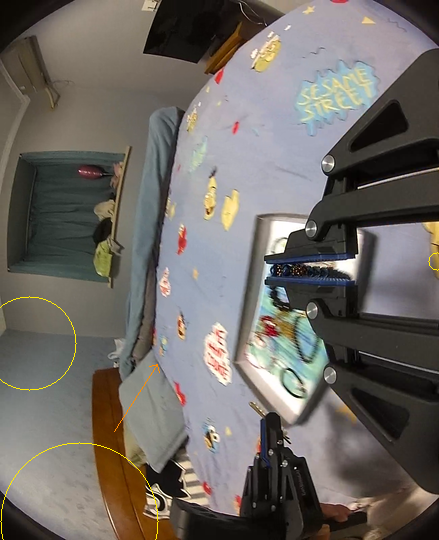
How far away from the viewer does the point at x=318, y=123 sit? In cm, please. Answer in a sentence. Relative to the camera, the point at x=318, y=123 sits at a depth of 22.7 cm.
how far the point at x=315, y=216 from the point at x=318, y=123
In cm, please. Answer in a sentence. The vector from the point at x=315, y=216 to the point at x=318, y=123 has a length of 27.4 cm.
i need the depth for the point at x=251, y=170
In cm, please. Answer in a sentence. The camera sees the point at x=251, y=170 at a depth of 39.1 cm.
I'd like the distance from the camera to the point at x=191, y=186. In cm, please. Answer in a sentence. Looking through the camera, the point at x=191, y=186 is about 74.1 cm away.
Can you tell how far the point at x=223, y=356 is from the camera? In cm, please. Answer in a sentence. In camera coordinates, the point at x=223, y=356 has a depth of 48.7 cm.
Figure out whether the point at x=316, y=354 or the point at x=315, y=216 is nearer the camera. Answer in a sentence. Between the point at x=315, y=216 and the point at x=316, y=354, the one closer to the camera is the point at x=315, y=216.
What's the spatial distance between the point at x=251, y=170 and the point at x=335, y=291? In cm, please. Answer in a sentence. As the crow flies, the point at x=251, y=170 to the point at x=335, y=291 is 38.9 cm.
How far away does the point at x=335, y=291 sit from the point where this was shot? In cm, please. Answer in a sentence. The camera is separated from the point at x=335, y=291 by 6.9 cm.
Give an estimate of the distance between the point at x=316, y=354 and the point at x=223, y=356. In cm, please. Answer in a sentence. As the crow flies, the point at x=316, y=354 to the point at x=223, y=356 is 28.4 cm.
